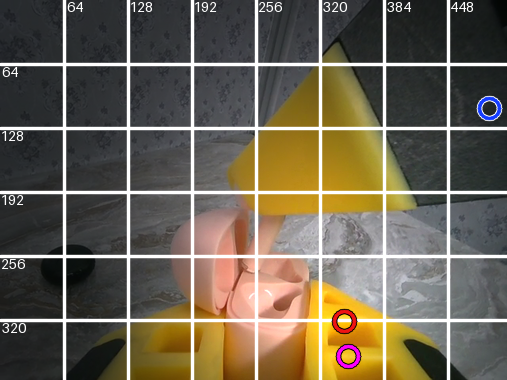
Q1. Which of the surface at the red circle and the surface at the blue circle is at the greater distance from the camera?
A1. The surface at the red circle.

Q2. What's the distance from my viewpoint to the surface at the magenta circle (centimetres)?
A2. 6 cm.

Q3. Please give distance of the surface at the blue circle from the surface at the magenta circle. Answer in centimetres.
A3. 5 cm.

